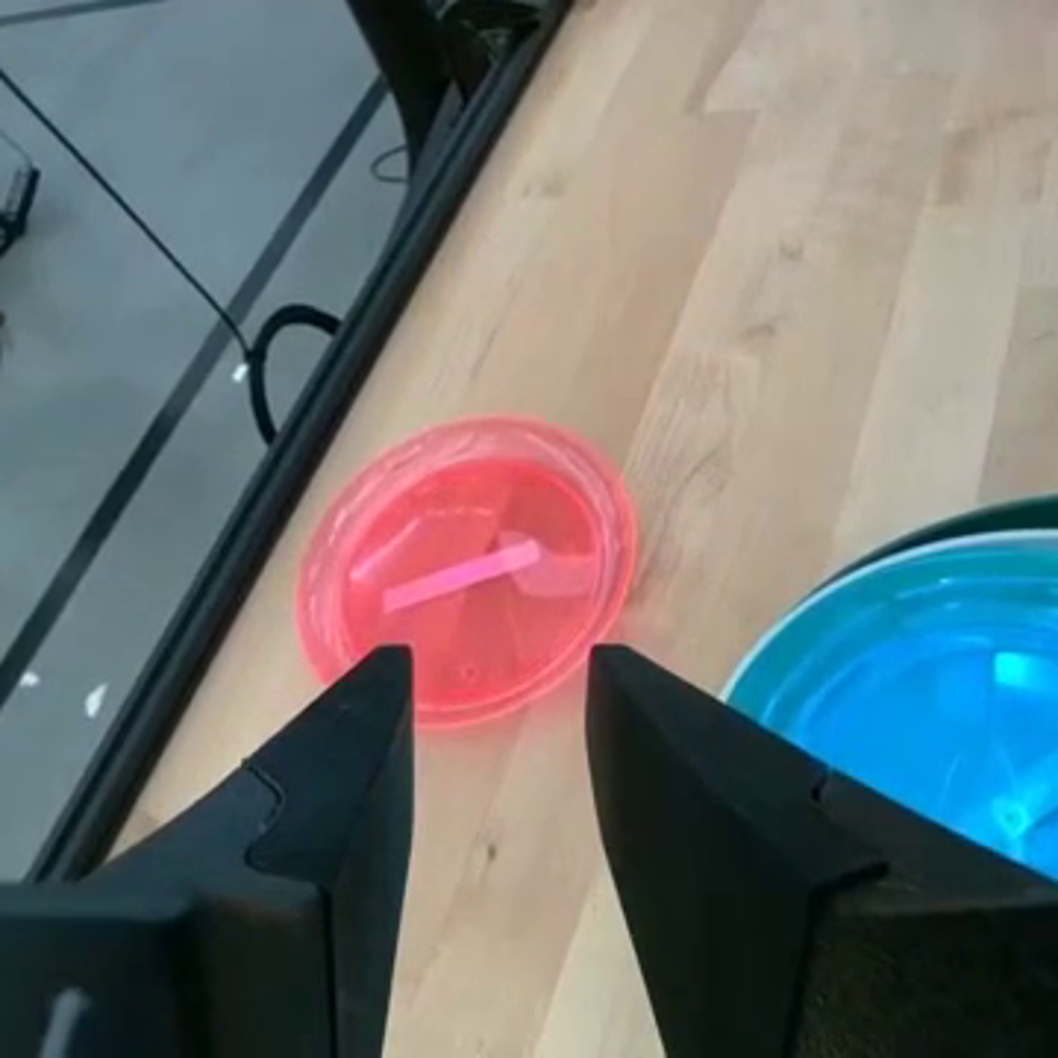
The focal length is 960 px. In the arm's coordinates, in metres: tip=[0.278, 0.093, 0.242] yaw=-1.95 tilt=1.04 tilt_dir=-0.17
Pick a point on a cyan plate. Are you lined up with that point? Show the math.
Cyan plate: at (1027, 733)
Going straight down, the gripper lands: below the picture
Error right in the picture ≈ 0.108 m
Error up in the picture ≈ 0.075 m
Picture right, in the arm's axes = (cos(yaw), sin(yaw)) = (cos(-1.95), sin(-1.95)) = (-0.370, -0.929)
Picture up, in the arm's axes = (-sin(yaw), cos(yaw)) = (0.929, -0.370)
Move = error right × picture right + error up × picture up = 0.108 × (-0.370, -0.929) + 0.075 × (0.929, -0.370) = (0.030, -0.128) m
Target = tip + move = (0.278, 0.093) + (0.030, -0.128) = (0.308, -0.035) m
Distance to move = √(0.030² + (-0.128)²) = 0.131 m
Lined up (within 0.02 m)? 0.131 ≥ 0.02, so no
